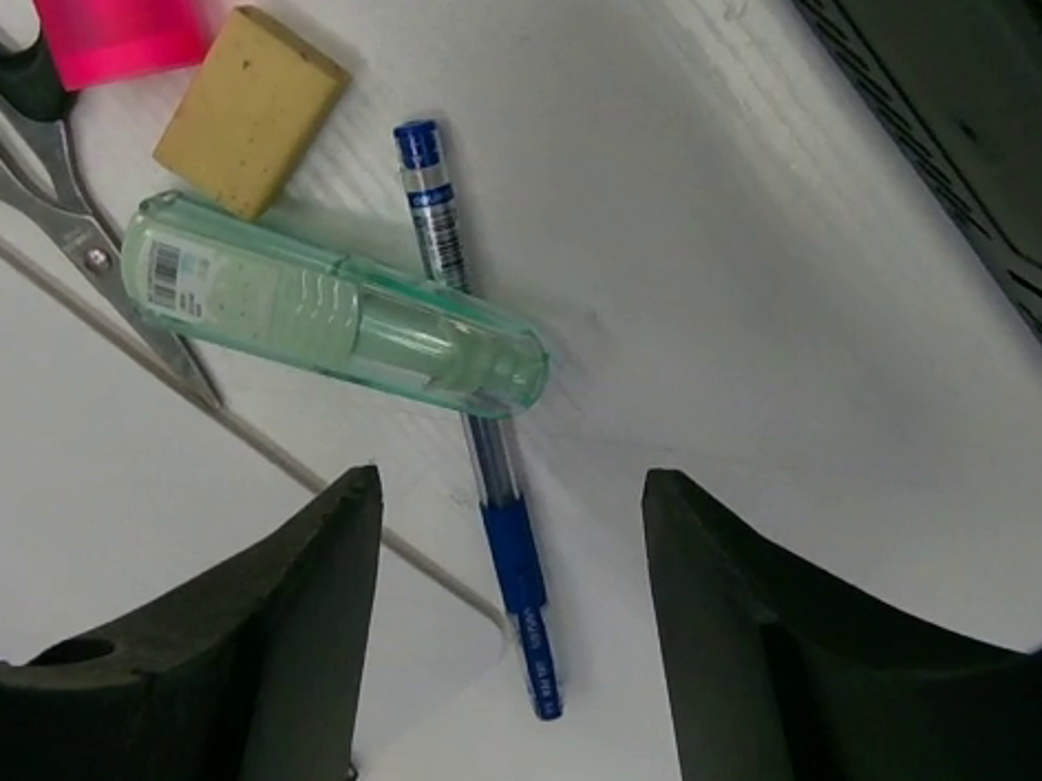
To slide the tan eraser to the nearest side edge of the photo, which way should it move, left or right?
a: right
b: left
b
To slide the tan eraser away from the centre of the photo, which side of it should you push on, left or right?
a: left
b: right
b
